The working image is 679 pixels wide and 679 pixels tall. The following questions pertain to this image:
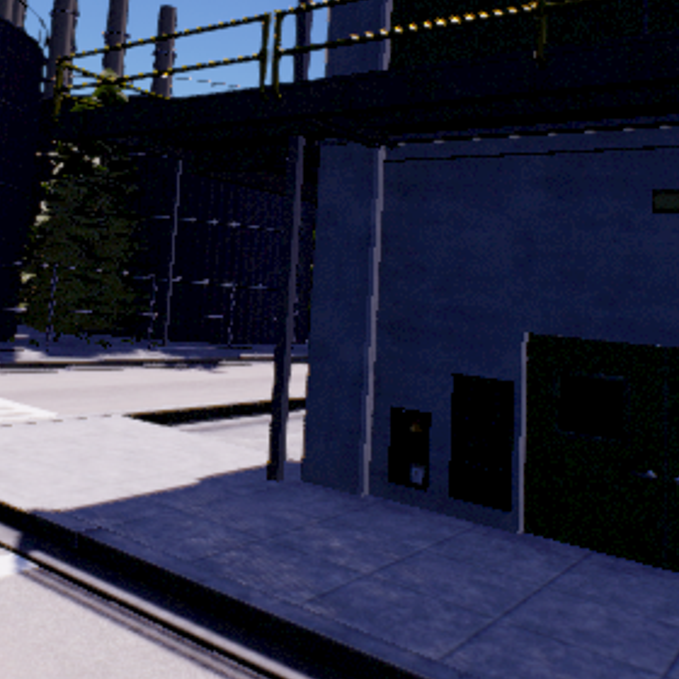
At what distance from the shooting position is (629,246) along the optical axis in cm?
987

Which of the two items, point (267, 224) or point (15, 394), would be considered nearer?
point (15, 394)

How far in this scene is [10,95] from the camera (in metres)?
26.8

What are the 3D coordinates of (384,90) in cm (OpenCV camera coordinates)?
(46, -263, 802)

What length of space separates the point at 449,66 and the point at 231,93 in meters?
2.73

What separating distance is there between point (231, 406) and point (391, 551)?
9828mm

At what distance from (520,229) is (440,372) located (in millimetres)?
2158

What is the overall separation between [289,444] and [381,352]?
4880 millimetres

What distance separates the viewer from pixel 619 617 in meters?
8.32

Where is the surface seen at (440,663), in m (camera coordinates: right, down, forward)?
(0.65, 2.30, 6.65)

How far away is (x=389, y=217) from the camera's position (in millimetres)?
11358

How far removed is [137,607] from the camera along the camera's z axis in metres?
7.29

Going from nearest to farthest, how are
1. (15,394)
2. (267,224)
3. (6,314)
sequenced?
(15,394) → (6,314) → (267,224)

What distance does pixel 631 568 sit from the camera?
990cm

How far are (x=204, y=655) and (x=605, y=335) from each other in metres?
5.91

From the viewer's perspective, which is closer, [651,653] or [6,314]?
[651,653]

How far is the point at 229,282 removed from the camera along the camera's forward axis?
3558cm

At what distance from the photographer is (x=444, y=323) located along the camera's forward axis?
11.0 meters

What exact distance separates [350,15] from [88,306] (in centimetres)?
2338

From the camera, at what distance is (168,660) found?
6.56 meters

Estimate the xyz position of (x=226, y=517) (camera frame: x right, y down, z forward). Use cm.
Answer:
(-140, 200, 960)

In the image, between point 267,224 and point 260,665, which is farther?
point 267,224

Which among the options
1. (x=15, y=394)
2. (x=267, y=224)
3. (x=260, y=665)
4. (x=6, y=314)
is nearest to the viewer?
(x=260, y=665)
